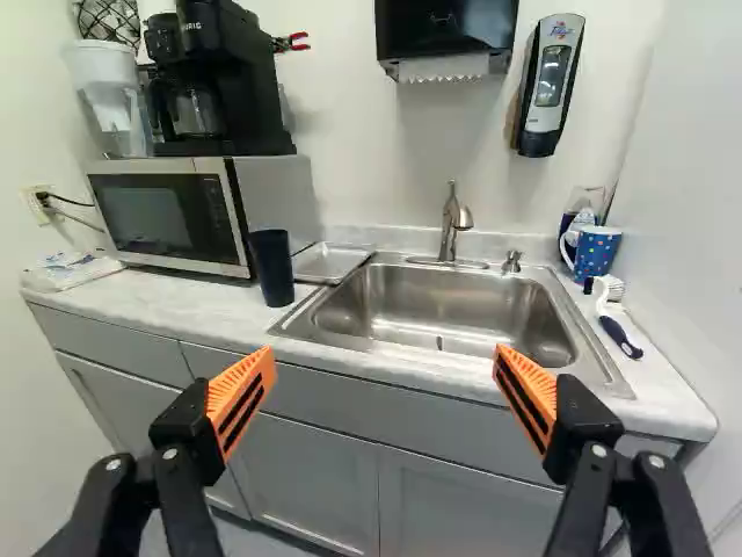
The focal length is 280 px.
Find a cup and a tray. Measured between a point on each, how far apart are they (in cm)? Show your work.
Cup: at (274, 270), depth ≈ 61.3 cm
Tray: at (329, 263), depth ≈ 86.4 cm
Offset in the image plane ≈ 8.5 cm
Depth offset = 86.4 − 61.3 = 25.1 cm
Straight-line distance = √(offset in the image plane² + depth offset²) = √(8.5² + 25.1²) = 26.5 cm
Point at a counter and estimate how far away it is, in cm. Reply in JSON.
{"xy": [220, 316], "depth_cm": 61.9}
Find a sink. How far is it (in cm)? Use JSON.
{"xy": [442, 304], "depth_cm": 87.1}
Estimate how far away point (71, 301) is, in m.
0.675
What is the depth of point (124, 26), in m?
0.781
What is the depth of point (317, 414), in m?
0.562
